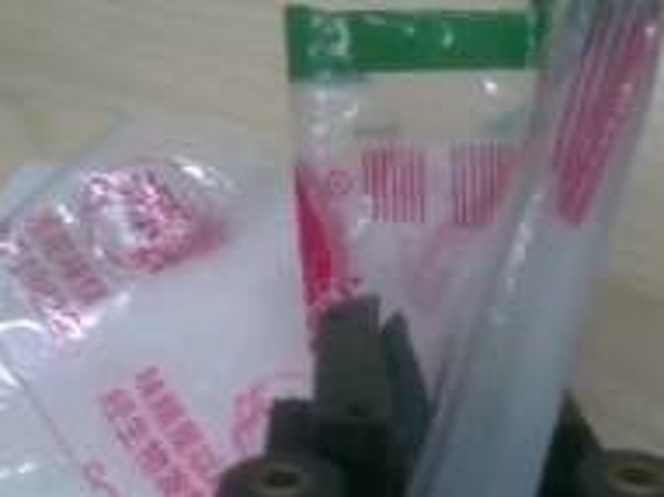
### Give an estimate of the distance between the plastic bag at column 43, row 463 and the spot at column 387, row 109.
7.7 centimetres.

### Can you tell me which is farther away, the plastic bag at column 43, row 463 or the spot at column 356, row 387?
The plastic bag at column 43, row 463.

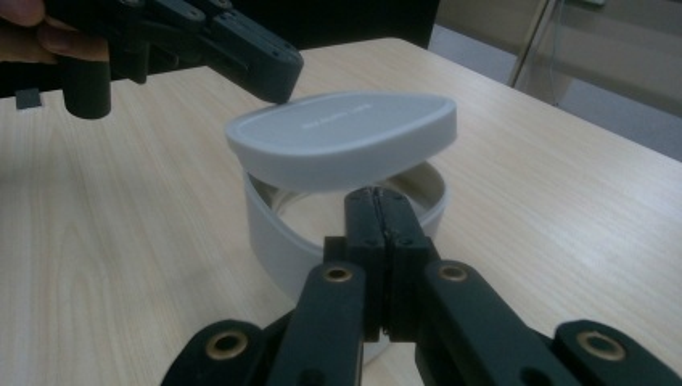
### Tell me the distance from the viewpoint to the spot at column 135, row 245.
23.3 centimetres.

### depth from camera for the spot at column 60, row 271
21.4 centimetres.

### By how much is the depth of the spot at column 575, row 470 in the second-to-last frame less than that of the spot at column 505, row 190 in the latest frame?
23.6 centimetres.

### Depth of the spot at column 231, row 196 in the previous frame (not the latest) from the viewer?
16.6 centimetres.

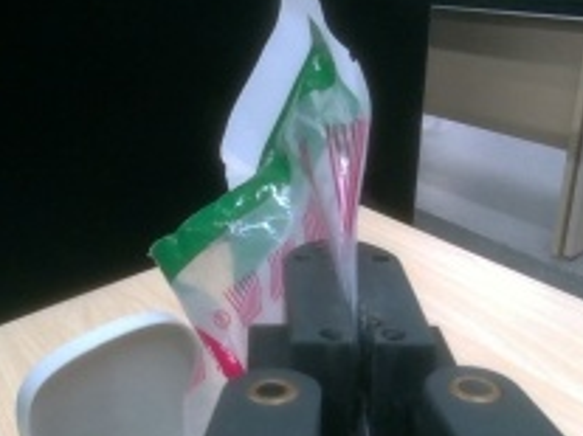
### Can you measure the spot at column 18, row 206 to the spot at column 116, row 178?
13.1 centimetres.

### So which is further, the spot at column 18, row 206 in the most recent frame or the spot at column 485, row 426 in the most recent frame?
The spot at column 18, row 206 in the most recent frame.

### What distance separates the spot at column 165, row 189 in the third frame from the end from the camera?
16.7 centimetres.

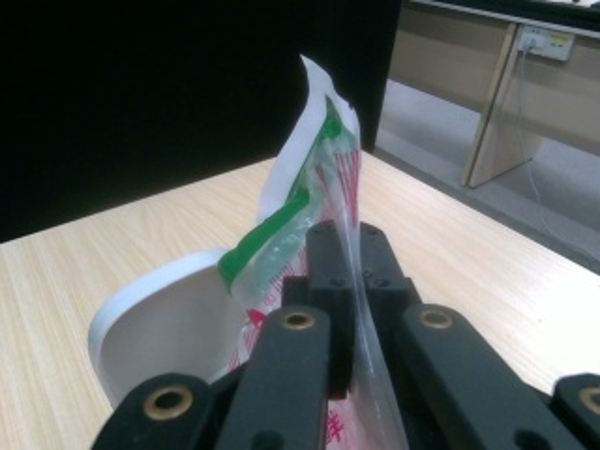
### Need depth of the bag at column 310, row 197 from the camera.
12.9 centimetres.

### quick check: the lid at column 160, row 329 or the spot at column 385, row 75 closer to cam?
The lid at column 160, row 329.

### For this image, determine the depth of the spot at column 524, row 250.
45.6 centimetres.

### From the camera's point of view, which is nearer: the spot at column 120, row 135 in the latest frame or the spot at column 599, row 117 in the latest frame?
The spot at column 120, row 135 in the latest frame.

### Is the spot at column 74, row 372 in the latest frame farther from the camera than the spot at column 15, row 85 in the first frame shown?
Yes.

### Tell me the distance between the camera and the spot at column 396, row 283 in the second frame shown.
7.7 centimetres.

